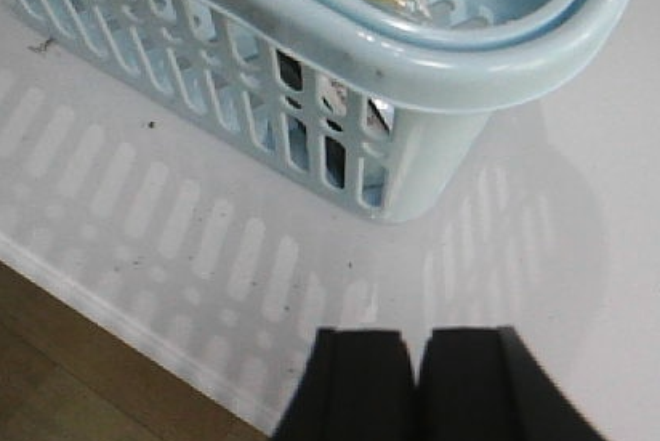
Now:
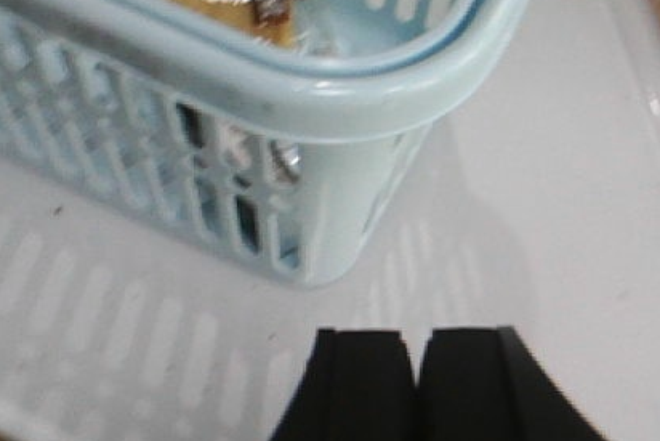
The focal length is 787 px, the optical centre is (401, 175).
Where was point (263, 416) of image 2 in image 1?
hidden
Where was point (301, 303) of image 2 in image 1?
[379, 237]
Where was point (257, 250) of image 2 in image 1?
[342, 186]
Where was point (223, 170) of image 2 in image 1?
[316, 113]
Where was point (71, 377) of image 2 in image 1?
[158, 285]
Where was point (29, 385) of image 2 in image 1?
[121, 288]
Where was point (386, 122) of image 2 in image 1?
[486, 97]
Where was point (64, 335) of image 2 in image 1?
[154, 245]
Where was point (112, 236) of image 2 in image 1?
[201, 155]
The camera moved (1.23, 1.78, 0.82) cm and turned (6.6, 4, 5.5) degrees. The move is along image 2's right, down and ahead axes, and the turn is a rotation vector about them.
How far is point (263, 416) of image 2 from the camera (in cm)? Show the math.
Match in image 1: hidden, so can't triangulate
Estimated depth ≈ 35.0 cm
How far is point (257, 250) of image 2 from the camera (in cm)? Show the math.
Match in image 1: (342, 186)
Lens distortion: small
With the camera's turn undone = (342, 186) rotated by (-6.6, -4, -5.5) degrees = (291, 286)
Disparity in y = 286 − 250 = 36 px
Pixels from centre = 286 − 175 = 111 px
Depth = (focal length × move down − pixels from centre × move ahead) / disparity = (787 × 1.78 − 111 × 0.82) / 36 = (1400.86 − 91.02) / 36 = 1309.84 / 36 = 36.4 cm
